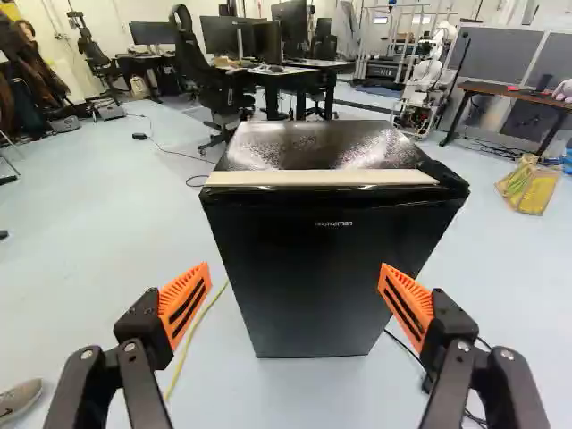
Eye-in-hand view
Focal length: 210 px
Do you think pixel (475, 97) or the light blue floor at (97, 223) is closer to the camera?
The light blue floor at (97, 223)
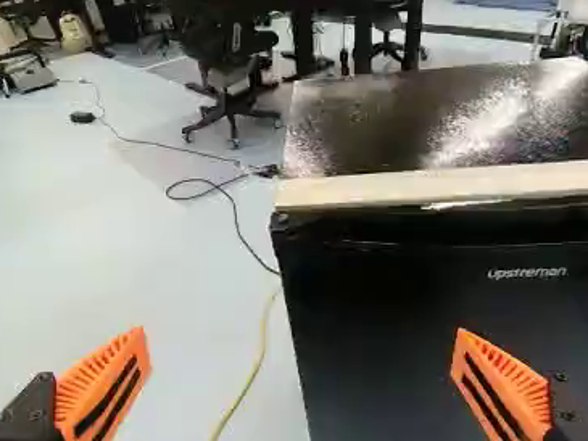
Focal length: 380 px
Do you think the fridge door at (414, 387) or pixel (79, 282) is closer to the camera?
The fridge door at (414, 387)
